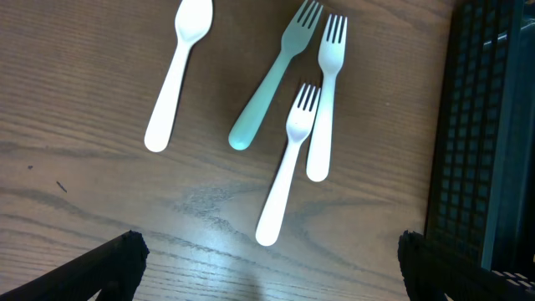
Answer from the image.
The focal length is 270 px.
Before grasping, the arm should get the black container seen at <480, 225> into the image centre. Should the camera yaw right or left? Answer: right
Is the part of the black container seen at <480, 225> lost if only the right half of the frame is kept? Answer: no
